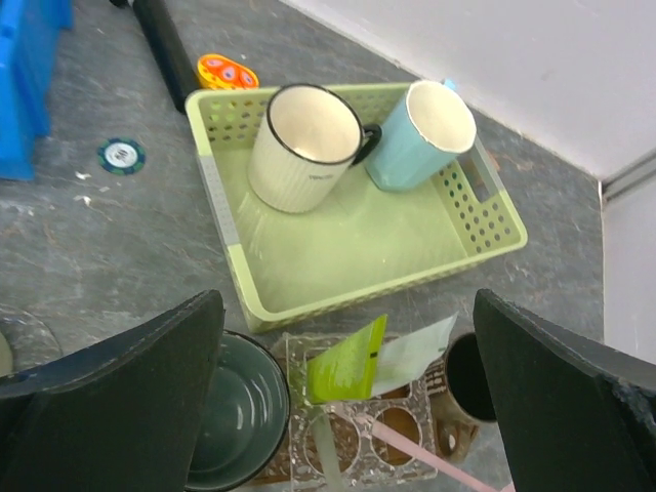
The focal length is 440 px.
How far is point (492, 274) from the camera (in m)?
0.523
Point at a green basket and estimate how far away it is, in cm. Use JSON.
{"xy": [380, 241], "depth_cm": 47.8}
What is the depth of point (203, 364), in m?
0.128
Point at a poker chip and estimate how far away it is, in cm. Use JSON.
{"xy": [120, 153], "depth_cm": 41.3}
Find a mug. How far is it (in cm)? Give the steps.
Pixel: (314, 140)
Edge pixels: (254, 191), (344, 101)
Size in pixels = √((344 − 254)² + (191 − 101)²) = 127 px
True size ≈ 12.1 cm
Distance = focal length × true size / size in pixels = 440 × 12.1 / 127 = 41.9 cm
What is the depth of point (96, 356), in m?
0.088
